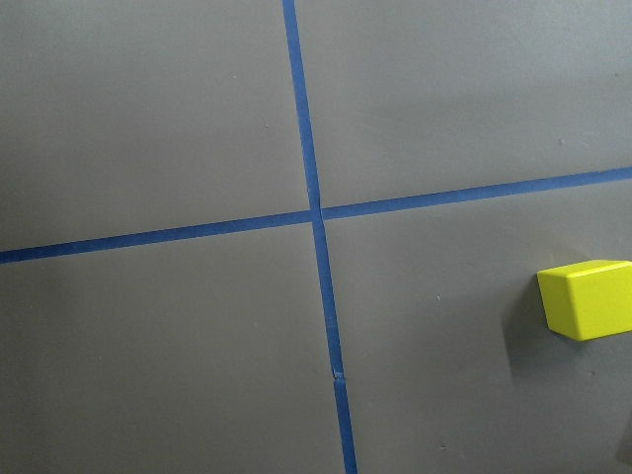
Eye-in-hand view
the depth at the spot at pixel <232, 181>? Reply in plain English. The spot at pixel <232, 181> sits about 38.0 cm away.
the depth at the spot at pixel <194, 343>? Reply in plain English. I'd estimate 37.9 cm.
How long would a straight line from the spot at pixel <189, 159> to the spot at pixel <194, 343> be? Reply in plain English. Approximately 15.2 cm.
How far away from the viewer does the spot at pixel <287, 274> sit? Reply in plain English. Maybe 37.9 cm.
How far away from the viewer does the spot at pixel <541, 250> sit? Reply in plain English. About 37.6 cm from the camera.
